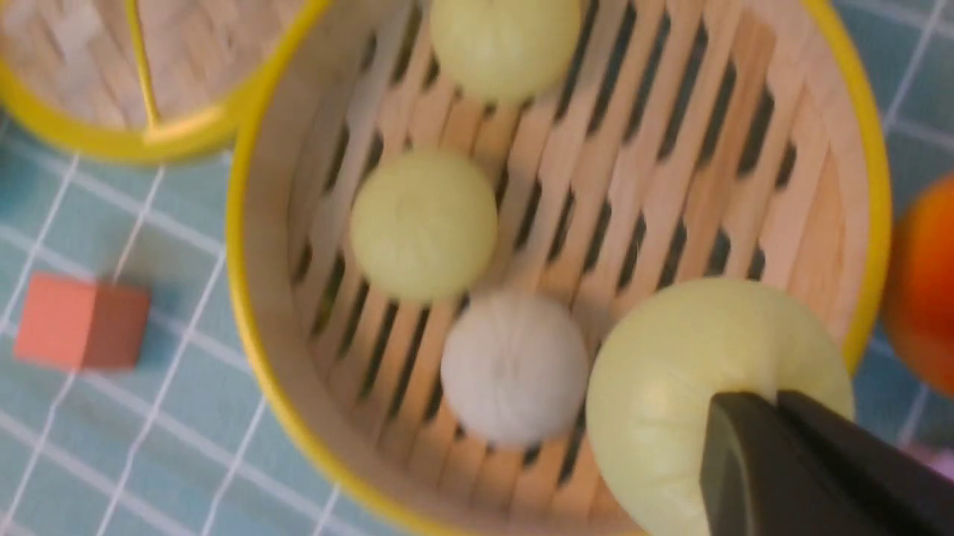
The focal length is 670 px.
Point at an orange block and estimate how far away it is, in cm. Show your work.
Position in the image: (84, 317)
Edges: (74, 370), (89, 283)
Size in the image = √((89 − 74)² + (370 − 283)²) = 88 px
Actual size ≈ 3.9 cm
Distance from the camera = focal length × actual size / size in the image = 670 × 3.9 / 88 = 29.7 cm
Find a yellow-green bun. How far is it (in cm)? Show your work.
Position in the image: (425, 205)
Edges: (423, 150), (423, 301)
Size in the image = 301 − 150 = 151 px
Actual size ≈ 5.6 cm
Distance from the camera = focal length × actual size / size in the image = 670 × 5.6 / 151 = 24.8 cm
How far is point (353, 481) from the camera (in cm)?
23.9
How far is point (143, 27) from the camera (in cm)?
30.8
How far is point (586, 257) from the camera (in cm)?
25.8
